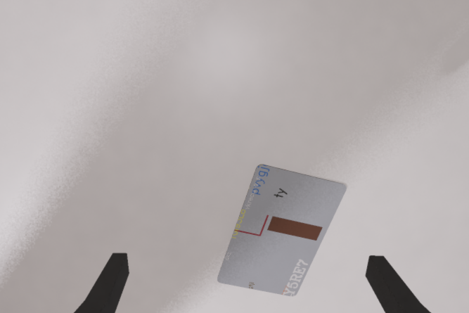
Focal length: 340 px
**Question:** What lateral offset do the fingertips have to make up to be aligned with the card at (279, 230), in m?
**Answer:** Right by 0.024 m

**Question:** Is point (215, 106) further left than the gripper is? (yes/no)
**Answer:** Yes

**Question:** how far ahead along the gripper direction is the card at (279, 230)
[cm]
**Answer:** 6.9 cm

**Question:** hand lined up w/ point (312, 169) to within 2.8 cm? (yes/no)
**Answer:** No

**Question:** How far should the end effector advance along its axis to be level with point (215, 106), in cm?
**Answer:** 6.7 cm

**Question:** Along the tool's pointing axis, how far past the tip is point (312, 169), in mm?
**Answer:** 70 mm

